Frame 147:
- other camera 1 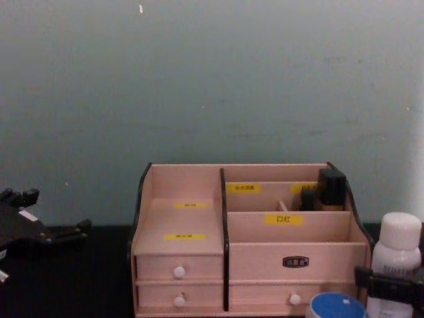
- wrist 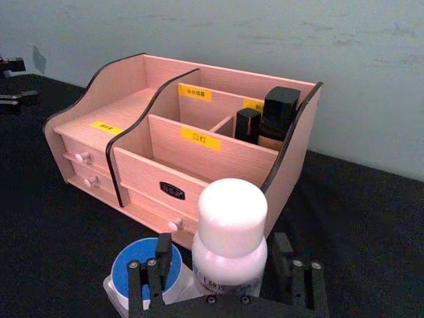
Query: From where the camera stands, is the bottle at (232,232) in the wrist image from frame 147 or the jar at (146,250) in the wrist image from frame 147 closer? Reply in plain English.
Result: That would be the bottle.
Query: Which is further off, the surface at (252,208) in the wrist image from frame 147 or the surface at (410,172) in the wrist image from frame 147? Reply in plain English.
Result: The surface at (410,172) in the wrist image from frame 147, it's more distant.
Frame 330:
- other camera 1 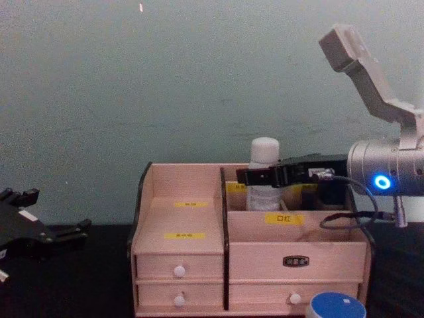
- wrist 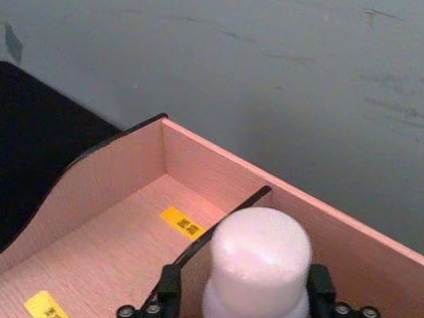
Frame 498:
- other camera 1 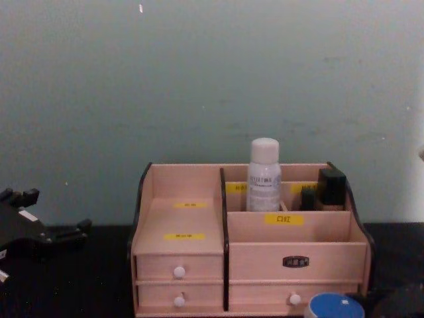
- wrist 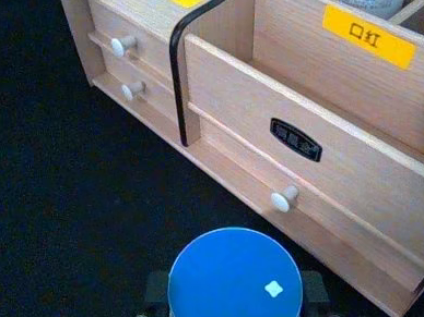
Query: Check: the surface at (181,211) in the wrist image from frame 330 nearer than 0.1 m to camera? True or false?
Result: False.
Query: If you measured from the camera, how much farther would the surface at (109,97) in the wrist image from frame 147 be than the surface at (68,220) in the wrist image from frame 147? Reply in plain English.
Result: Around 0.073 m, I think.
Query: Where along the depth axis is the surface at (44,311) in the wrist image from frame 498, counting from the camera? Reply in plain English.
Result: Approximately 0.226 m.
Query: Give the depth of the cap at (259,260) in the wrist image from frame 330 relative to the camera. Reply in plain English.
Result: Around 0.132 m.
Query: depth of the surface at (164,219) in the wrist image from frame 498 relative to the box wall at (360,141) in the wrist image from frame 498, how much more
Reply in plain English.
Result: 0.086 m behind.
